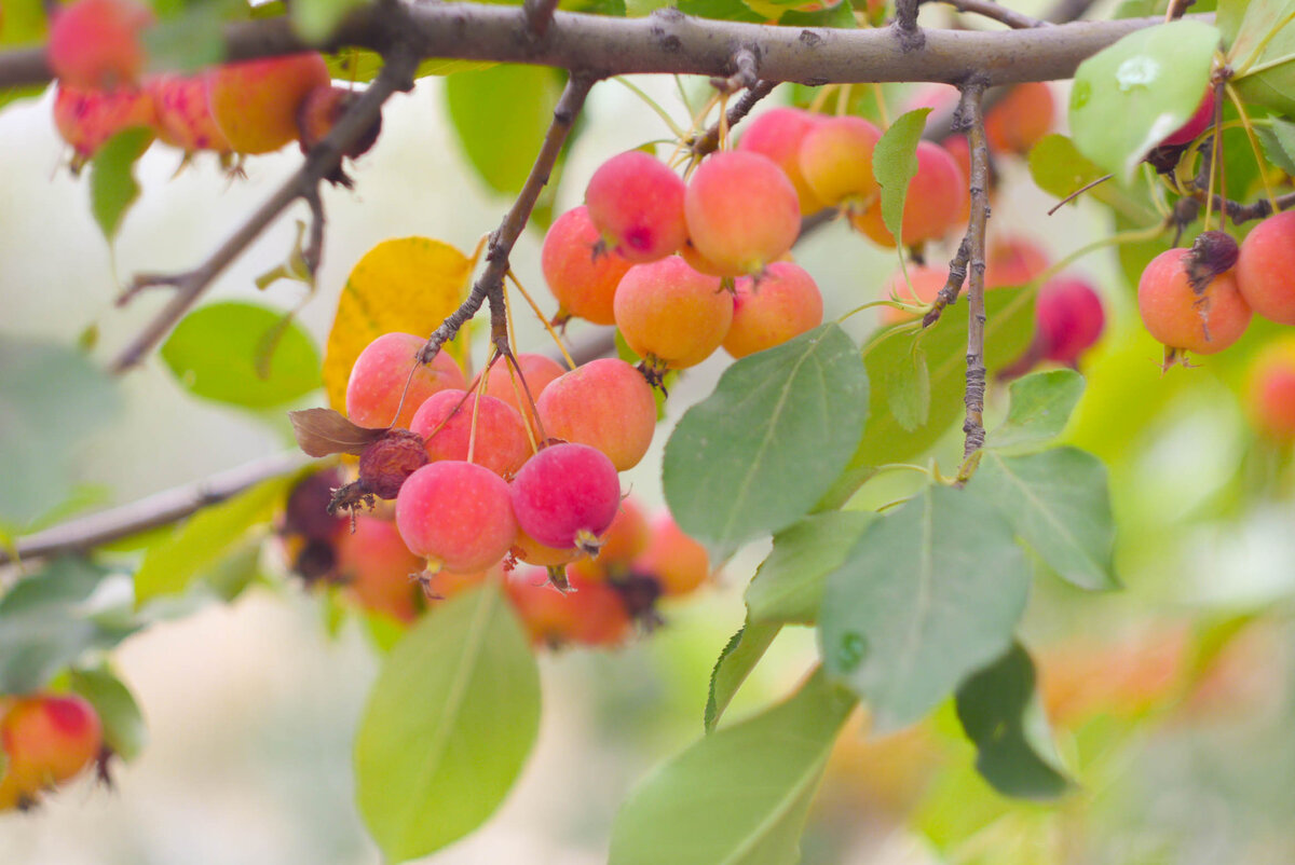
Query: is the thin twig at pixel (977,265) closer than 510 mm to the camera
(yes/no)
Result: yes
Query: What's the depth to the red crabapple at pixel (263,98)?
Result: 299 mm from the camera.
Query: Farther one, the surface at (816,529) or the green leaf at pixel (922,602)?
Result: The surface at (816,529) sits farther back.
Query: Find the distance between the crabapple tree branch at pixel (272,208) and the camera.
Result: Roughly 255 mm from the viewpoint.
